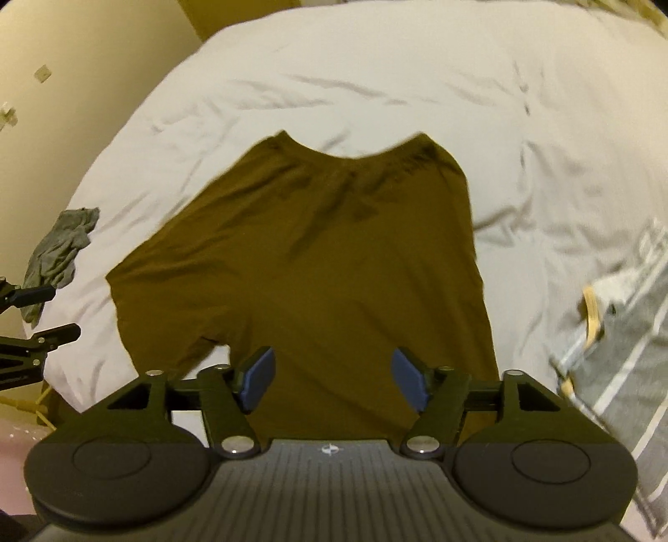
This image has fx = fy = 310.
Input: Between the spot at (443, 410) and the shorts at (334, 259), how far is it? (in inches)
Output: about 12.0 inches
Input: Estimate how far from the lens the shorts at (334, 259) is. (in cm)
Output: about 36.8 centimetres
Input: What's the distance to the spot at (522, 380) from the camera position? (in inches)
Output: about 3.2 inches
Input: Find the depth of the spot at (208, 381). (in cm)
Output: about 8.5 centimetres
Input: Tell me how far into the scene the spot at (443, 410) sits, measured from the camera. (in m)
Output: about 0.071 metres
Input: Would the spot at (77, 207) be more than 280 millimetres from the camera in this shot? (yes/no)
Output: yes
